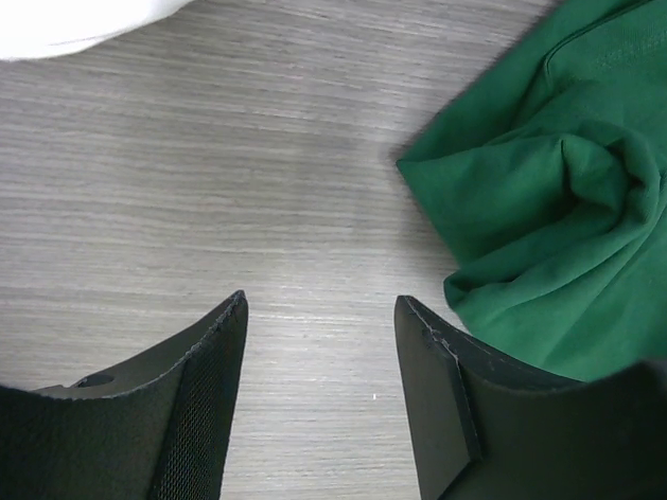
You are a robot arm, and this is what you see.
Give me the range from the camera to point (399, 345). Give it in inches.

5.5 in

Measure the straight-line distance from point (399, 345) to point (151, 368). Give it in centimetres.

8.3 cm

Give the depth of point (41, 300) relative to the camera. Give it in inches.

8.1 in

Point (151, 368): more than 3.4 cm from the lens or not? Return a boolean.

true

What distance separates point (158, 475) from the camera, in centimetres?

6.9 cm

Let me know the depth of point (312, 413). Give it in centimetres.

24.9 cm

